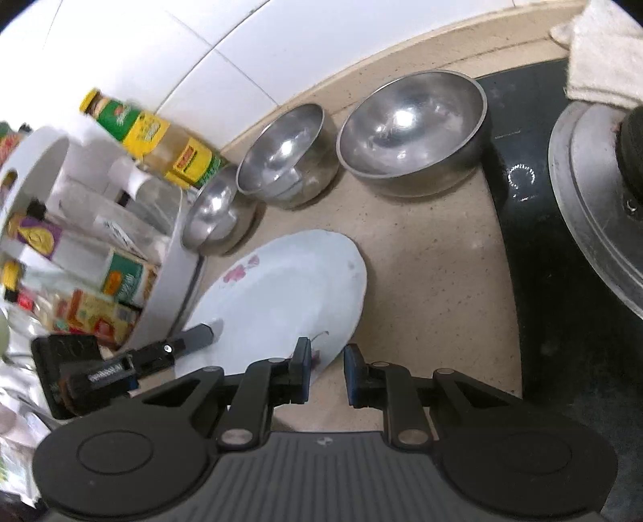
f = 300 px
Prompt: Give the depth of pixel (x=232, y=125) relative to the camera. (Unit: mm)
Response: approximately 376 millimeters

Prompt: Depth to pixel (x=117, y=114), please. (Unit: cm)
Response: approximately 26.8 centimeters

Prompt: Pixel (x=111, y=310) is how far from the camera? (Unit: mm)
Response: approximately 320 millimeters

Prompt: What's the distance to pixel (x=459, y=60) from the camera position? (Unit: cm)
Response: approximately 23.7 centimeters

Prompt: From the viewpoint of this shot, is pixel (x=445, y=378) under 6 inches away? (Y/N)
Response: Y

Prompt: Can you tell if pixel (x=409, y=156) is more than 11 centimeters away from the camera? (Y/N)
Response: Y

